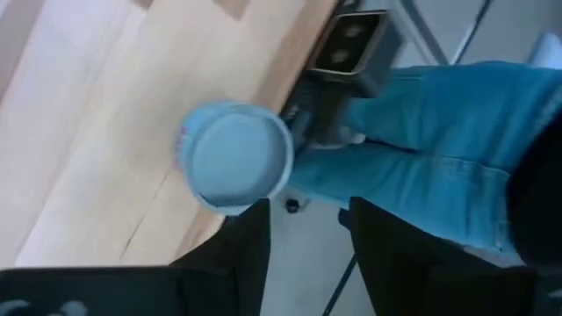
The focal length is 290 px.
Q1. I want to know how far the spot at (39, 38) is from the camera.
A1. Approximately 124 millimetres.

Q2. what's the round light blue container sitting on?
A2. a wooden tabletop

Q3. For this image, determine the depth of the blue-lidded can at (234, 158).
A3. Approximately 161 millimetres.

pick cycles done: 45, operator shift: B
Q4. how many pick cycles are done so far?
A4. 45 pick cycles are done.

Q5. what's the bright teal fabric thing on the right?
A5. It looks like a person's clothing, probably trousers.

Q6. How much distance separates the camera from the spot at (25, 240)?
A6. Approximately 140 millimetres.

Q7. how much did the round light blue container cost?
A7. Can't tell its price from a photo.

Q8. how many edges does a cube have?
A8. 12 edges

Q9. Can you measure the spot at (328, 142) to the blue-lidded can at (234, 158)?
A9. Approximately 63 millimetres.

